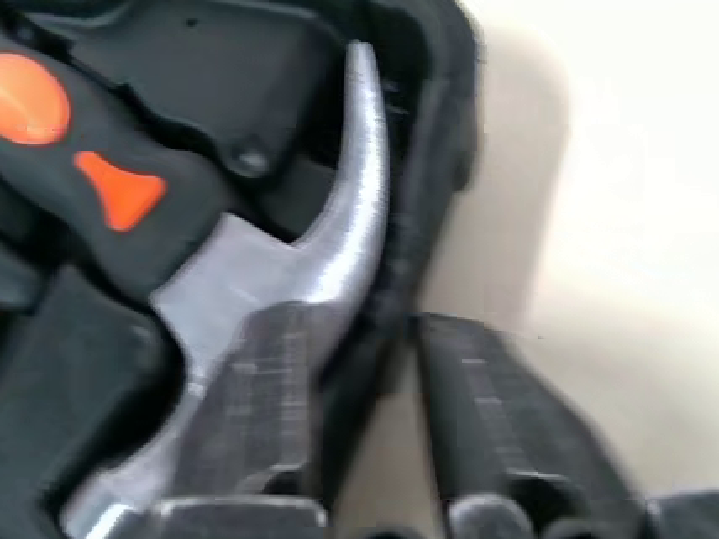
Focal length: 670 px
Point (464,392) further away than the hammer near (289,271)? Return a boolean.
False
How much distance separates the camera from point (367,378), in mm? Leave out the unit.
103
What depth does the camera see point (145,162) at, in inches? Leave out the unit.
5.2
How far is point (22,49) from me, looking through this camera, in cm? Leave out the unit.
15.4
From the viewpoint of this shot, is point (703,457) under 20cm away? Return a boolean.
True
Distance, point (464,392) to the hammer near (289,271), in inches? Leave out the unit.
1.7
